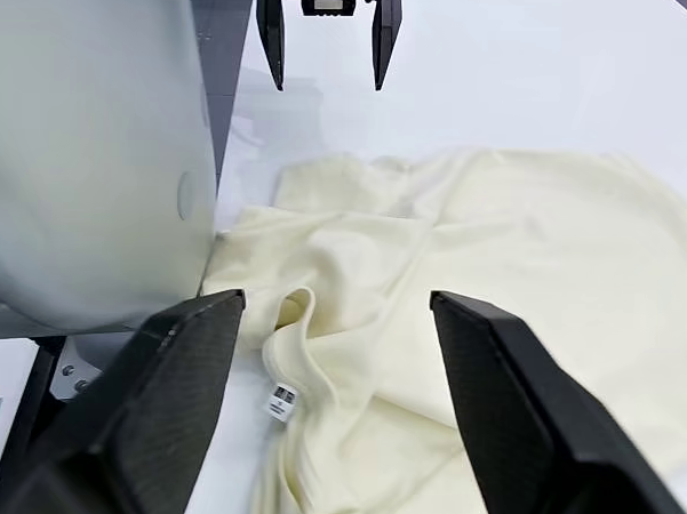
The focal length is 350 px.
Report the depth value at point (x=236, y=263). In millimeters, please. 234 millimeters
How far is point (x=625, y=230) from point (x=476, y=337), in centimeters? 31 centimeters
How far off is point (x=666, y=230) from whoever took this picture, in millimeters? 298 millimeters
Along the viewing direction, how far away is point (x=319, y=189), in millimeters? 291 millimeters
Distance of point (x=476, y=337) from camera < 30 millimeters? no
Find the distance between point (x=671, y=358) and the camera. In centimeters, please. 23 centimeters
